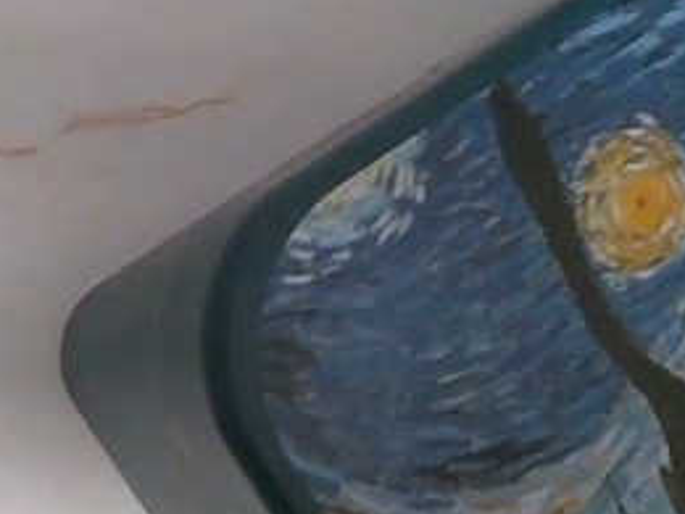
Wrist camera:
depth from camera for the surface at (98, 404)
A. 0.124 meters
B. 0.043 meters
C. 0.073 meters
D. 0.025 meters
A. 0.124 meters
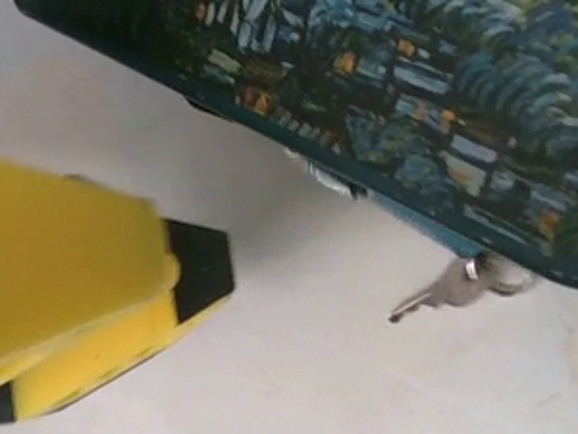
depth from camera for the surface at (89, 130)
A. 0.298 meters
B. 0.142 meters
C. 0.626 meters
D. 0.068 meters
A. 0.298 meters
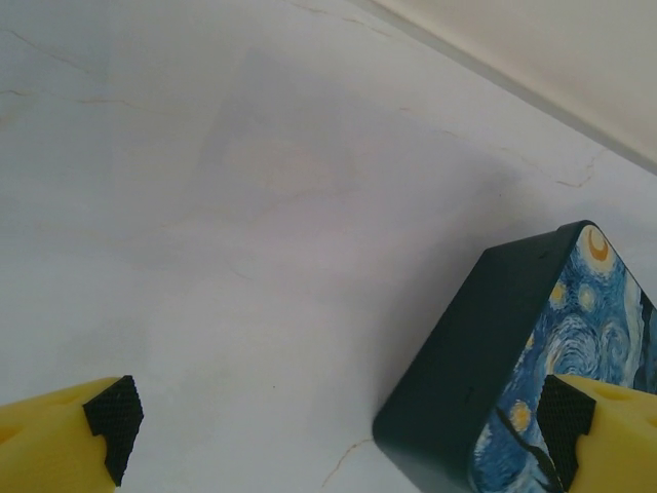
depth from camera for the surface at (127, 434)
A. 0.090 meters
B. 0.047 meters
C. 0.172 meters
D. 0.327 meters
A. 0.090 meters
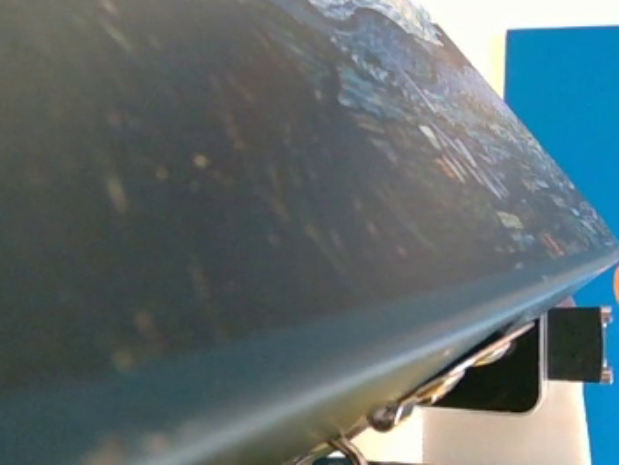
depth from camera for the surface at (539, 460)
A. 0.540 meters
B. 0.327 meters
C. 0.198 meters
C. 0.198 meters
